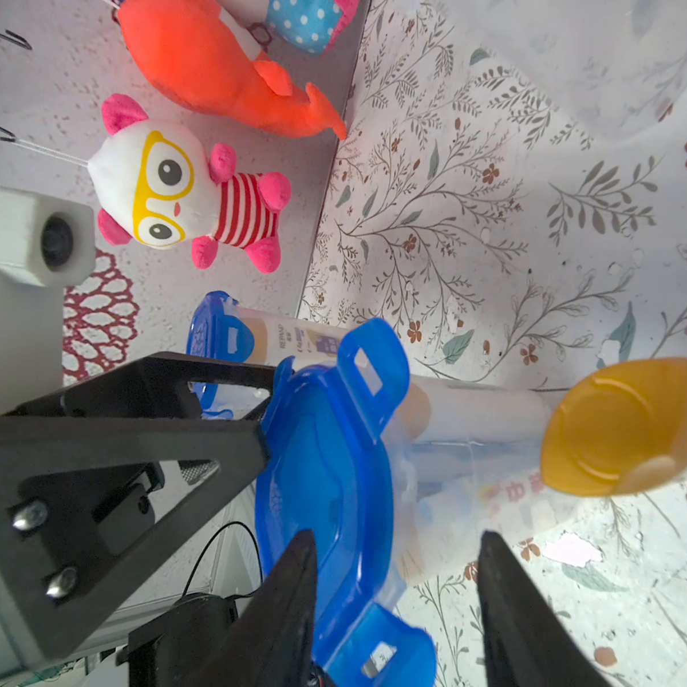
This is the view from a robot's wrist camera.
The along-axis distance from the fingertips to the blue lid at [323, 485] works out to 2.9 centimetres.
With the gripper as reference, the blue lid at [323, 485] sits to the left.
